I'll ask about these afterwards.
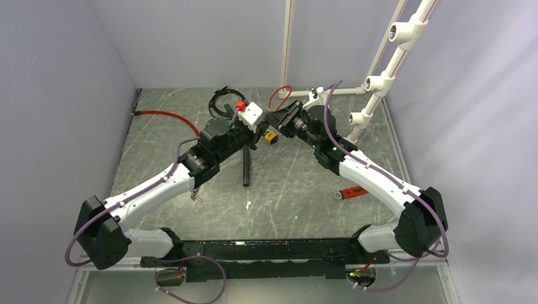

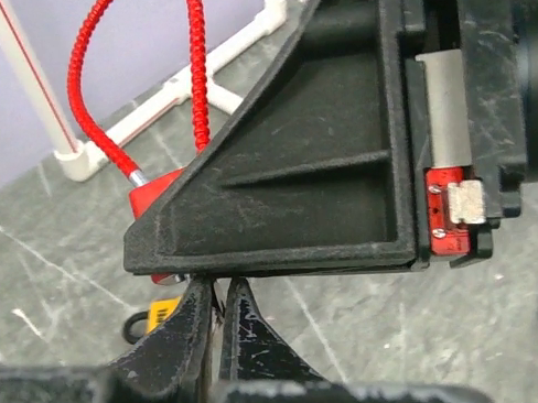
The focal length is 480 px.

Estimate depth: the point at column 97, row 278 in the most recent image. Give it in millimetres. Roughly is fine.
roughly 479 millimetres
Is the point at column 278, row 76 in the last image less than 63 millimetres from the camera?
no
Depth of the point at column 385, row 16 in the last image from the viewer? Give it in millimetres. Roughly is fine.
roughly 116 millimetres
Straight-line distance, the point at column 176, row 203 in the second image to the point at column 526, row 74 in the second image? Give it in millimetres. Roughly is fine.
roughly 93 millimetres
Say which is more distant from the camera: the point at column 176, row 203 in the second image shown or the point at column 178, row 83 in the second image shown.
the point at column 178, row 83 in the second image shown
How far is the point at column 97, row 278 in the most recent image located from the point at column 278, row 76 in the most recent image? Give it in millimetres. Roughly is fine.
roughly 409 millimetres
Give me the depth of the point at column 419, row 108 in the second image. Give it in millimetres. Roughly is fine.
roughly 110 millimetres
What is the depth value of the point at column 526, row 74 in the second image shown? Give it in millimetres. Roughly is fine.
roughly 110 millimetres
